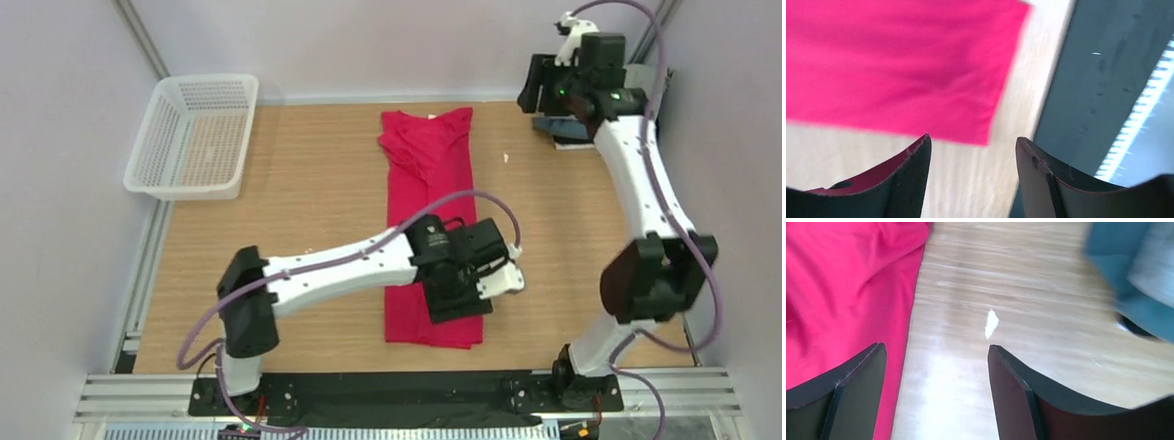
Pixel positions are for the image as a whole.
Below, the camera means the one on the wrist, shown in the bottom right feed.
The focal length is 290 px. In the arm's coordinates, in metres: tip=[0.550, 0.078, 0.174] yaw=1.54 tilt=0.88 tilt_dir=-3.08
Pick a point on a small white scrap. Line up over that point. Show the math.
Small white scrap: pixel (990, 324)
Spot straight below the gripper: (955, 331)
Offset right in the image ~ 0.038 m
Offset up in the image ~ 0.007 m
Image right, in the arm's axes = (cos(yaw), sin(yaw)) = (cos(1.54), sin(1.54)) = (0.031, 1.000)
Image up, in the arm's axes = (-sin(yaw), cos(yaw)) = (-1.000, 0.031)
Move = offset right * image right + offset up * image up = 0.038 * (0.031, 1.000) + 0.007 * (-1.000, 0.031) = (-0.006, 0.038) m
Target = tip + move = (0.550, 0.078) + (-0.006, 0.038) = (0.544, 0.116) m
Distance to move = sqrt((-0.006)**2 + 0.038**2) = 0.038 m
Already lined up (within 0.02 m)? 0.038 >= 0.02, so no
